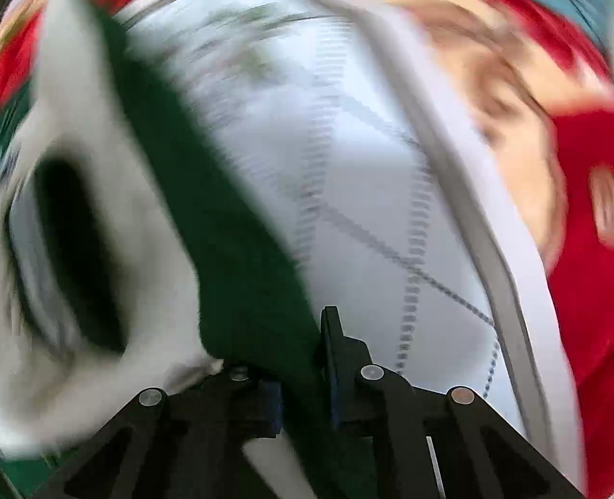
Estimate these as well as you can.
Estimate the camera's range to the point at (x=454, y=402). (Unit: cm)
5.8 cm from the camera.

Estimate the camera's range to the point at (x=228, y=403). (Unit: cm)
6.2 cm from the camera.

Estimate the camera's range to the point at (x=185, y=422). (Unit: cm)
5.4 cm from the camera.

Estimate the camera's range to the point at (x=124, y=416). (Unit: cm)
4.9 cm from the camera.

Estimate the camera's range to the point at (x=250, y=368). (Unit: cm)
7.9 cm from the camera.

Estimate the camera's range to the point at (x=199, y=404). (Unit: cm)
6.0 cm from the camera.

